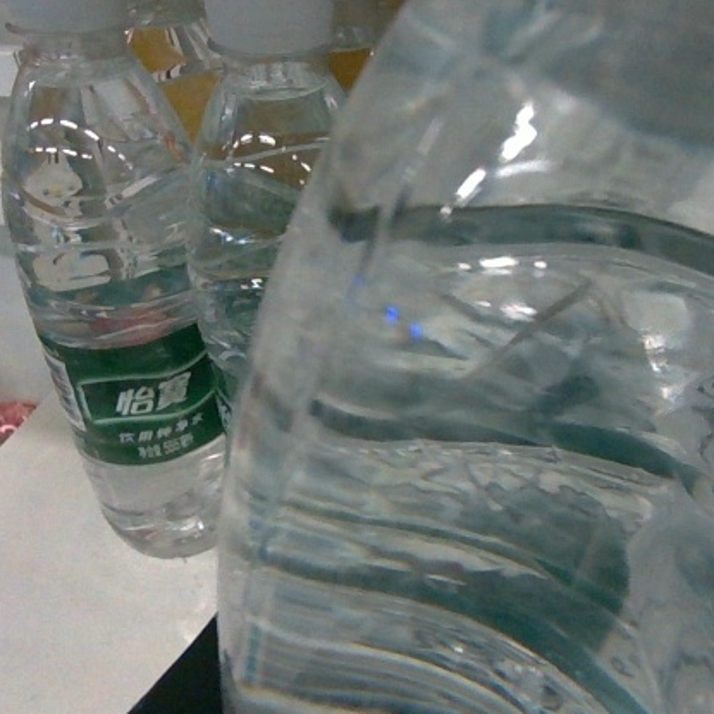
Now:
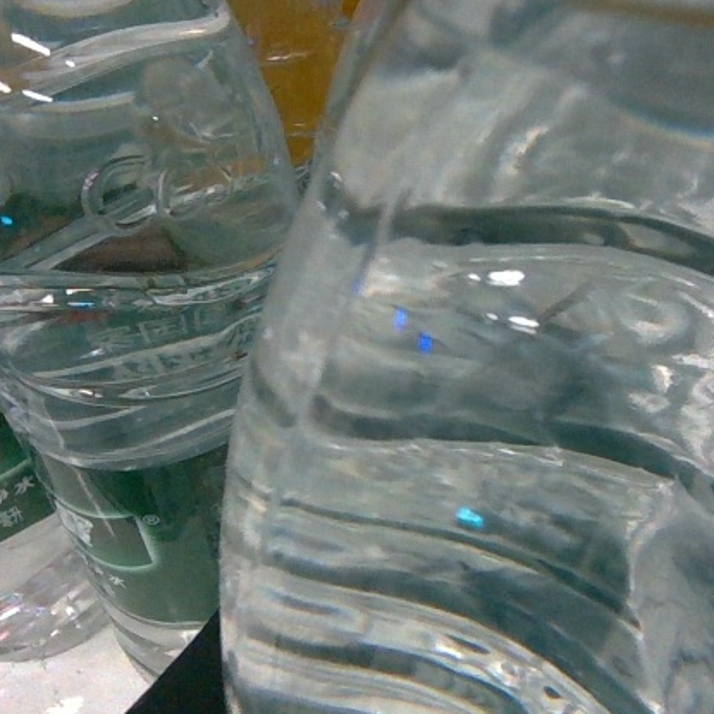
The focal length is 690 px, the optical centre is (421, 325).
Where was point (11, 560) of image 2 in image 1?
[180, 472]
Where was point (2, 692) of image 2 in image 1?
[157, 577]
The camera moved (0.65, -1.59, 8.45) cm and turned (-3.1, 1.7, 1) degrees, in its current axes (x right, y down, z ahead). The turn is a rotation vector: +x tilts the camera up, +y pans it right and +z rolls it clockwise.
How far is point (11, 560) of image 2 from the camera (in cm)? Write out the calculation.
Match in image 1: (180, 472)
Lens distortion: small
Without the rotation = (180, 472) rotated by (3.1, -1.7, -1) degrees = (162, 439)
Shift in x = 162 - 11 = 151 px
Pixels from centre = 162 - 421 = -259 px
Depth = (focal length * move right - pixels from centre * move ahead) / shift = (690 * 0.65 - (-259) * 8.45) / 151 = (448.5 - (-2188.55)) / 151 = 2637.05 / 151 = 17.5 cm
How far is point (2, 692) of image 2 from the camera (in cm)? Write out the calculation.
Match in image 1: (157, 577)
Lens distortion: small
Without the rotation = (157, 577) rotated by (3.1, -1.7, -1) degrees = (142, 543)
Shift in y = 543 - 692 = -149 px
Pixels from centre = 543 - 325 = 218 px
Depth = (focal length * move down - pixels from centre * move ahead) / shift = (690 * (-1.59) - 218 * 8.45) / (-149) = (-1097.1 - 1842.1) / (-149) = -2939.2 / (-149) = 19.7 cm
